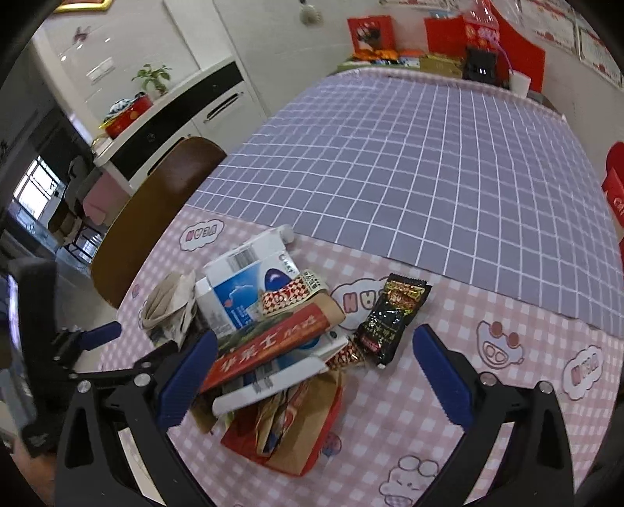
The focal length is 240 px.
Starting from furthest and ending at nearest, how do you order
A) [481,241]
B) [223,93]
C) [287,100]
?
[287,100], [223,93], [481,241]

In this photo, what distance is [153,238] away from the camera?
1.438 ft

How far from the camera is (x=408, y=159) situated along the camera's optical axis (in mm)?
342

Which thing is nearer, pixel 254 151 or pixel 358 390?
pixel 358 390

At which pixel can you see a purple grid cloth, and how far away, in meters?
(429,164), 0.326 meters

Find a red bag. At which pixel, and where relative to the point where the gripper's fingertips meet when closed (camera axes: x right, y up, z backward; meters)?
(289, 421), offset (-0.020, -0.091, -0.030)

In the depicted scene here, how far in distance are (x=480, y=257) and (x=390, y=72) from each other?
0.633 metres

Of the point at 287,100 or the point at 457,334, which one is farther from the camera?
the point at 287,100

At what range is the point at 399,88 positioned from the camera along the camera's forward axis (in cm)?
49.0

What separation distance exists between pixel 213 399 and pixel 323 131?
1.585ft

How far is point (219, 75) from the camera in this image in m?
0.951

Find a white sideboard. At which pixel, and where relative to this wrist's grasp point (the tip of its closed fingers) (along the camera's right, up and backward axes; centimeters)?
(186, 109), offset (-63.9, 80.1, -77.2)

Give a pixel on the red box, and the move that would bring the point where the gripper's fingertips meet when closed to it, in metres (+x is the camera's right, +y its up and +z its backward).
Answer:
(268, 347), offset (-0.035, -0.030, -0.046)

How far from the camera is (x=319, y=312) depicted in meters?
0.189

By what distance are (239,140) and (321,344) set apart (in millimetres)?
1403

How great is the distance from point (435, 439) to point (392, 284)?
0.172m

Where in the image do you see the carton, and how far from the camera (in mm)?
[241,288], 257 mm

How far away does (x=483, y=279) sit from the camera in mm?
222

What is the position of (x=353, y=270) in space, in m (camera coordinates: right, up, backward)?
(0.046, -0.010, -0.275)

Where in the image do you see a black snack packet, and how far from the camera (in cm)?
(390, 324), 21.9 cm

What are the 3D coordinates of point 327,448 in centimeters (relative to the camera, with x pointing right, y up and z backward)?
(1.4, -18.4, -18.2)

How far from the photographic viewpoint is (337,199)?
33.5 centimetres

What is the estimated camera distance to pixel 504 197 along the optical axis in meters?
0.261
